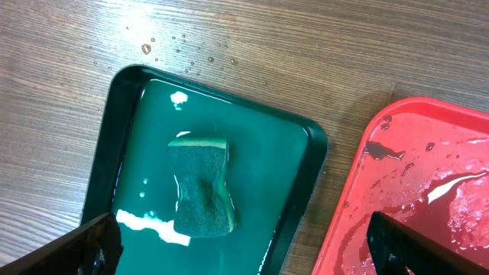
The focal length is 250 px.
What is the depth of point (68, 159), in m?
0.257
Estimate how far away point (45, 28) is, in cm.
23.9
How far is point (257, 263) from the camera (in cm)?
26.3
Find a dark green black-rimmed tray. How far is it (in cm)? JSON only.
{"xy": [131, 79], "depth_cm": 21.8}
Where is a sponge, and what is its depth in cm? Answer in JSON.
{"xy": [197, 155], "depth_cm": 21.6}
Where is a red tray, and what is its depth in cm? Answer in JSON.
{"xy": [418, 179], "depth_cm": 24.2}
